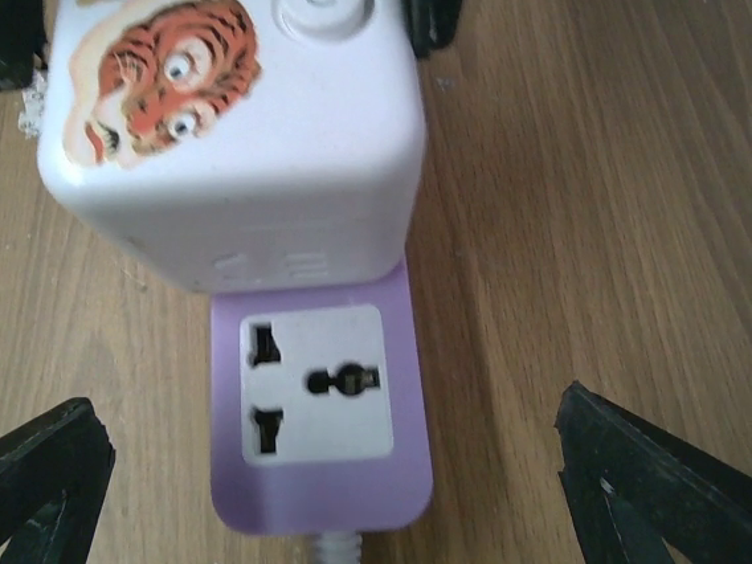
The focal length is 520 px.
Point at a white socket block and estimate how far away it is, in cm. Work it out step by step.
Pixel: (236, 121)
Endpoints: (45, 110), (423, 110)
Size in the image = 423 − 45 = 378 px
Actual size ≈ 5.4 cm
Distance = focal length × actual size ÷ size in the image = 520 × 5.4 ÷ 378 = 7.4 cm
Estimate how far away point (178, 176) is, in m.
0.070
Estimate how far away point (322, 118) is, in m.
0.071
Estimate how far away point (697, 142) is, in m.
0.157
